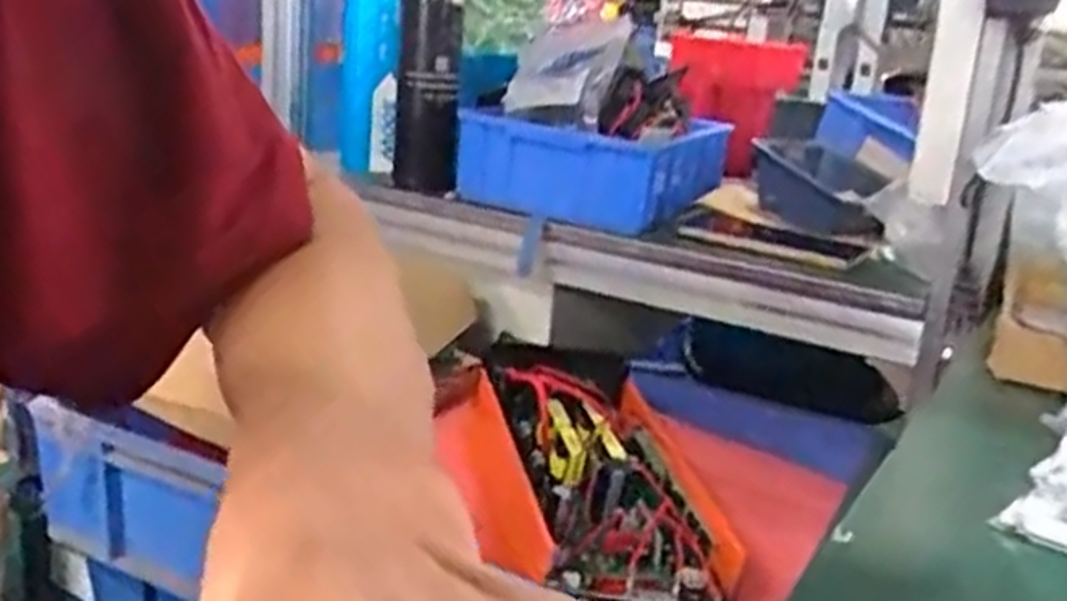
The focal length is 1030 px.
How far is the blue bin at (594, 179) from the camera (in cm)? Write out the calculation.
Endpoints: (457, 167), (721, 179)
Physical span: about 26.7 cm
Apparent span = sqrt((721 - 457)^2 + (179 - 167)^2) = 264 px
Distance = focal length * physical span / apparent span = 1030 * 26.7 / 264 = 104.2 cm
